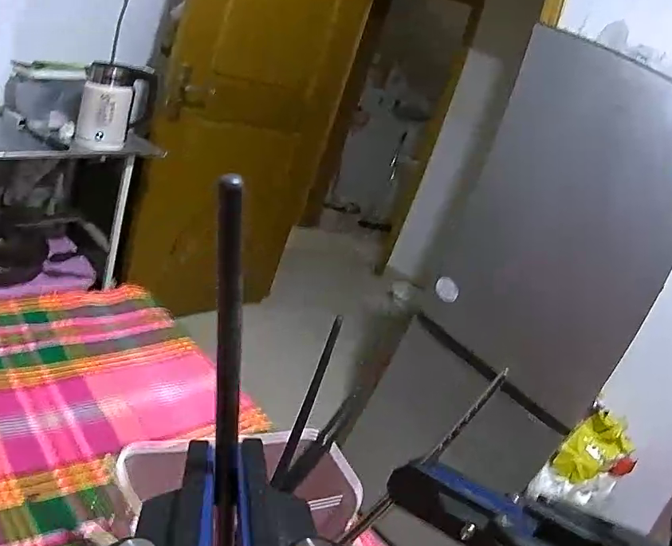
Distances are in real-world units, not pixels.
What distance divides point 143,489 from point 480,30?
3001 millimetres

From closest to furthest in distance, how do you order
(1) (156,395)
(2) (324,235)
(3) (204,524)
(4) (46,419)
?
(3) (204,524)
(4) (46,419)
(1) (156,395)
(2) (324,235)

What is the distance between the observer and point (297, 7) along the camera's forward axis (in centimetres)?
158.1

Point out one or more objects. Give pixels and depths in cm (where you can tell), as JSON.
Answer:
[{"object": "clear plastic container", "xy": [341, 481]}, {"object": "grey fridge", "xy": [572, 257], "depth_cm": 96.9}, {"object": "kettle", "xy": [110, 101], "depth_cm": 114.2}, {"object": "black chopstick", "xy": [229, 304]}, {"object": "yellow door", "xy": [269, 41], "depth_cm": 157.2}]

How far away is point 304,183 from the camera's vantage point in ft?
6.991

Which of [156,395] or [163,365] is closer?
[156,395]

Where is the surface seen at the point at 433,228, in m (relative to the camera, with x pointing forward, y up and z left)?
(2.993, 0.278, -0.606)

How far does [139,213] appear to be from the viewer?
1.508 metres

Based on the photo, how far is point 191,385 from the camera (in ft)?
1.722

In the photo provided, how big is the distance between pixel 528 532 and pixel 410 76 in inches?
152.37

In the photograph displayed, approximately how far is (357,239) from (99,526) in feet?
11.736

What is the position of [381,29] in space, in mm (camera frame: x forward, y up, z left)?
(3227, 1742, -406)

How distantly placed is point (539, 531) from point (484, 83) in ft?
9.421

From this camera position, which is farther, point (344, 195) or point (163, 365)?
point (344, 195)

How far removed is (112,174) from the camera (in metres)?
1.431

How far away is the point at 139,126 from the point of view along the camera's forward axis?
1367 millimetres

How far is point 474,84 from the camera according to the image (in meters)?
2.691

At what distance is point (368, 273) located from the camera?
3254mm
